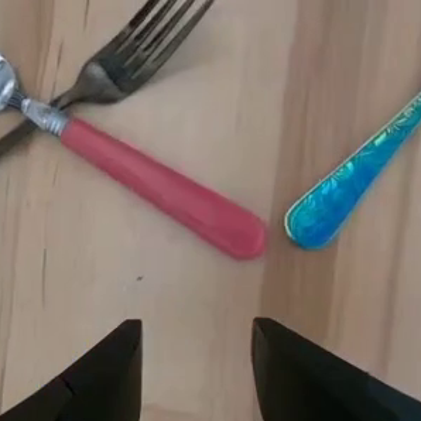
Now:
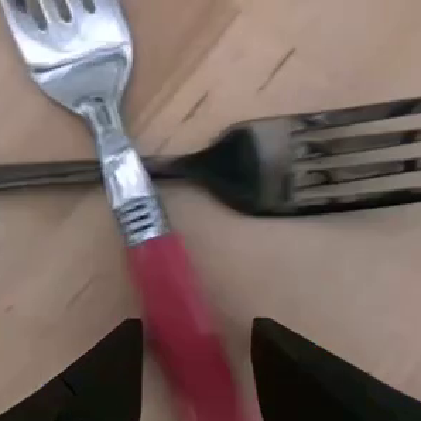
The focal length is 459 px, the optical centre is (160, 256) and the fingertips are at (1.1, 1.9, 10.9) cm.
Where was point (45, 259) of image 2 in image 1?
[31, 173]
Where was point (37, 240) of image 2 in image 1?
[23, 167]
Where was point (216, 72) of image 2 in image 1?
[60, 31]
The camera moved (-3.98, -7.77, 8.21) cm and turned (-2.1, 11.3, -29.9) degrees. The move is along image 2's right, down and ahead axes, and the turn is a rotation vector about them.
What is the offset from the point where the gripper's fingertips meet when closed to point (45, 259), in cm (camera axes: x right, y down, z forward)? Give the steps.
Same point in image 1: (31, 173)
Lens distortion: small
With the camera's turn undone = (31, 173) rotated by (2.1, -11.3, 29.9) degrees = (-1, 68)
Shift in y = 68 - 259 = -191 px
Pixels from centre = 68 - 256 = -188 px
Depth = (focal length * move down - pixels from centre * move ahead) / shift = (459 * (-7.77) - (-188) * 8.21) / (-191) = (-3566.43 - (-1543.48)) / (-191) = -2022.95 / (-191) = 10.6 cm
Right of the camera = (x - centre x) * depth / focal length = (45 - 160) * 10.6 / 459 = -2.7 cm
Down from the camera = (y - centre y) * depth / focal length = (259 - 256) * 10.6 / 459 = 0.1 cm
Offset = (right, down, depth) - fingertips = (-2.7, 0.1, 10.6) - (1.1, 1.9, 10.9) = (-3.8, -1.8, -0.3) cm
If I closed now, would that point be between the fingertips? maybe
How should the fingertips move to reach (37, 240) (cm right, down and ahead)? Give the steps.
Same point in image 1: (23, 167)
Lens distortion: small
With the camera's turn undone = (23, 167) rotated by (2.1, -11.3, 29.9) degrees = (-6, 58)
Shift in y = 58 - 240 = -182 px
Pixels from centre = 58 - 256 = -198 px
Depth = (focal length * move down - pixels from centre * move ahead) / shift = (459 * (-7.77) - (-198) * 8.21) / (-182) = (-3566.43 - (-1625.58)) / (-182) = -1940.85 / (-182) = 10.7 cm
Right of the camera = (x - centre x) * depth / focal length = (37 - 160) * 10.7 / 459 = -2.9 cm
Down from the camera = (y - centre y) * depth / focal length = (240 - 256) * 10.7 / 459 = -0.4 cm
Offset = (right, down, depth) - fingertips = (-2.9, -0.4, 10.7) - (1.1, 1.9, 10.9) = (-4.0, -2.3, -0.2) cm
If I closed now, would that point be between the fingertips? no
